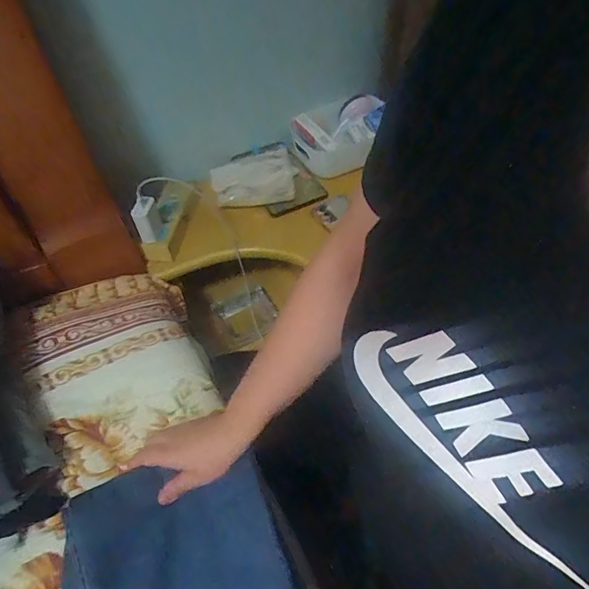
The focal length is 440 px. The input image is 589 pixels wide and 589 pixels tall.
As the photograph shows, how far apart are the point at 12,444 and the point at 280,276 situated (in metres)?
0.56

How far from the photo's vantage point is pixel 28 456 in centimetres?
45.4

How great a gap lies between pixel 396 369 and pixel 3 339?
0.52m

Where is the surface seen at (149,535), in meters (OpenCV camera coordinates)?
(-0.148, 0.246, 0.446)

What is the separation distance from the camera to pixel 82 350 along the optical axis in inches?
22.45

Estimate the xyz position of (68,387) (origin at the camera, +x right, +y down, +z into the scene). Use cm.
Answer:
(-28.2, 11.6, 54.4)

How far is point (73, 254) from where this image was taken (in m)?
0.66

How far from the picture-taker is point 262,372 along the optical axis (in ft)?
1.41

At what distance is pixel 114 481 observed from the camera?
0.47m

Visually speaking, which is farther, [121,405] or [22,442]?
[121,405]

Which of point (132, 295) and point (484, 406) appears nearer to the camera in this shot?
point (484, 406)

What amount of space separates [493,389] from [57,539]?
467 mm

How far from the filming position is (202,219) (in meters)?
0.81

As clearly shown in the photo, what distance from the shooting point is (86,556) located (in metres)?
0.44

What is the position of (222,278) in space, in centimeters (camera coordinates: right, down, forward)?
(-15.1, -3.3, 90.7)

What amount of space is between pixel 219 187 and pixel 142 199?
0.500ft

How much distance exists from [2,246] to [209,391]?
13.25 inches

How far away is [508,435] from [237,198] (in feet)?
2.22

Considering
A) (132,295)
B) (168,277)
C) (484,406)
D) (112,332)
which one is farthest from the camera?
(168,277)

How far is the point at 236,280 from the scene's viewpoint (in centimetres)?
89.5

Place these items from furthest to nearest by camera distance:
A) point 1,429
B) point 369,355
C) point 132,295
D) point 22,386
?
point 132,295
point 22,386
point 1,429
point 369,355

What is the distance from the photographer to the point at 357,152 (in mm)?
830

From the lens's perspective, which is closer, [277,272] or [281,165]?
[281,165]
